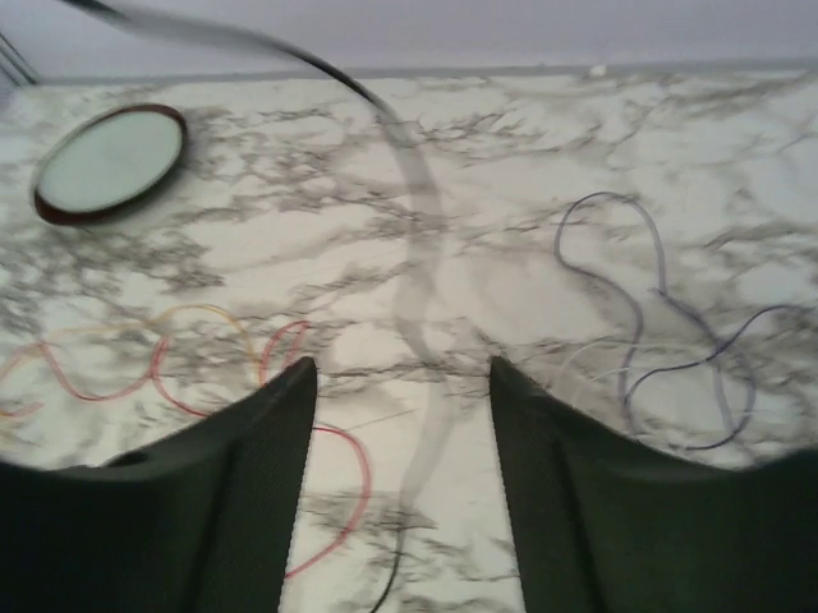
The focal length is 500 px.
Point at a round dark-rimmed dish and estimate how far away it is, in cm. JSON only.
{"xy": [115, 160], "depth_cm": 60.6}
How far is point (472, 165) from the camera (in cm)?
51.4
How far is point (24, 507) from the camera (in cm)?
4.5
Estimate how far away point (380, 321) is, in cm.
43.9
